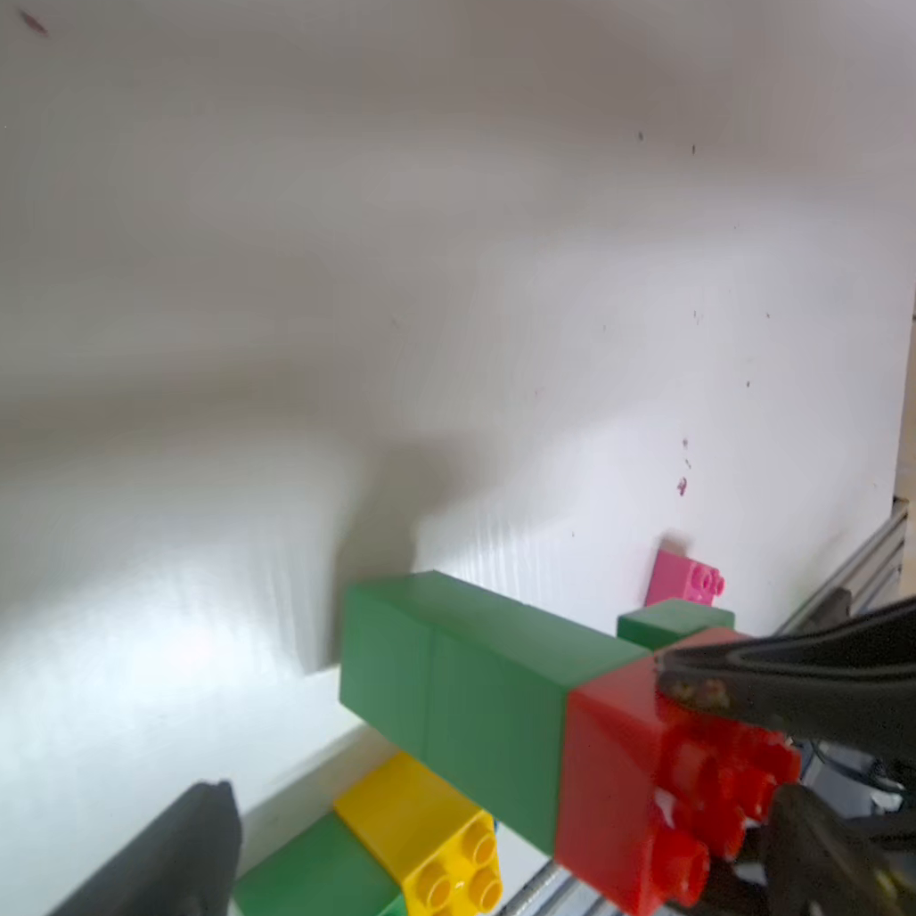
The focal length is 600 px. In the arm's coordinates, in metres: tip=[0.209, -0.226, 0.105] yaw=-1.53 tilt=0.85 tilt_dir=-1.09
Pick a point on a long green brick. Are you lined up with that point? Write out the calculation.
Long green brick: pixel (465, 666)
Where the gripper would land if lowered straight down: (265, 652)
Error right in the picture ≈ 0.023 m
Error up in the picture ≈ 0.005 m (measured in the arm's xy plane; from this camera angle, the point appears below the landing spot)
Picture right, in the arm's axes = (cos(yaw), sin(yaw)) = (cos(-1.53), sin(-1.53)) = (0.041, -0.999)
Picture up, in the arm's axes = (-sin(yaw), cos(yaw)) = (0.999, 0.041)
Move = error right × picture right + error up × picture up = 0.023 × (0.041, -0.999) + 0.005 × (0.999, 0.041) = (0.006, -0.023) m
Goal = tip + move = (0.209, -0.226) + (0.006, -0.023) = (0.215, -0.249) m
Length of the move = √(0.006² + (-0.023)²) = 0.024 m
Lined up (within 0.02 m)? 0.024 ≥ 0.02, so no
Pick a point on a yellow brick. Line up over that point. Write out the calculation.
Yellow brick: pixel (418, 825)
Where the gripper would land if lowered straight down: (265, 652)
Error right in the picture ≈ 0.029 m
Error up in the picture ≈ -0.049 m
Picture right, in the arm's axes = (cos(yaw), sin(yaw)) = (cos(-1.53), sin(-1.53)) = (0.041, -0.999)
Picture up, in the arm's axes = (-sin(yaw), cos(yaw)) = (0.999, 0.041)
Move = error right × picture right + error up × picture up = 0.029 × (0.041, -0.999) + (-0.049) × (0.999, 0.041) = (-0.048, -0.031) m
Goal = tip + move = (0.209, -0.226) + (-0.048, -0.031) = (0.161, -0.257) m
Length of the move = √((-0.048)² + (-0.031)²) = 0.057 m
Lined up to begin with (within 0.02 m)? 0.057 ≥ 0.02, so no
